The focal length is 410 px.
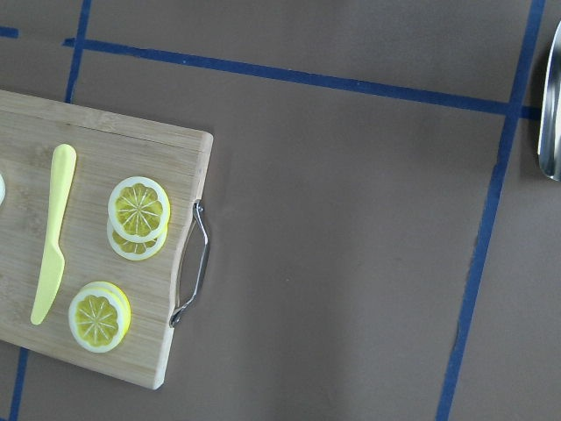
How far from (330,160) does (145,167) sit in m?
0.169

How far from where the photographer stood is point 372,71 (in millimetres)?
350

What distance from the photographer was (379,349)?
353 millimetres

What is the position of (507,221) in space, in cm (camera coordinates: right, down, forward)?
(18.6, 1.0, 33.4)

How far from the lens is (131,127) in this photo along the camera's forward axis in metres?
0.374

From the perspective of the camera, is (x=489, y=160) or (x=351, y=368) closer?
(x=489, y=160)

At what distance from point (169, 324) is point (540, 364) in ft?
1.043

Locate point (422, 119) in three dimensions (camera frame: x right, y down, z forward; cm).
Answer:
(11.9, -7.6, 34.4)

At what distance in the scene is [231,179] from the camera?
0.373 metres

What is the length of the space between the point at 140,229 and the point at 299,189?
147 mm

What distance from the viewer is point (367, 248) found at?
0.353 meters

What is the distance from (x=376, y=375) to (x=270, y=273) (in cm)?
12.8

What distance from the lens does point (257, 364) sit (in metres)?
0.371

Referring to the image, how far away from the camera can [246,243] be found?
37.1cm

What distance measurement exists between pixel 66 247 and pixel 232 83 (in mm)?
221

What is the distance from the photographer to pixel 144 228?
36.3cm

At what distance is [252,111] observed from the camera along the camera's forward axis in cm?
36.9

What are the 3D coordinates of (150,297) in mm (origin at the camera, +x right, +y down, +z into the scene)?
(-120, 81, 372)

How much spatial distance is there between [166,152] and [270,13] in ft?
0.511

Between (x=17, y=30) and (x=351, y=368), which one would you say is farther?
(x=17, y=30)
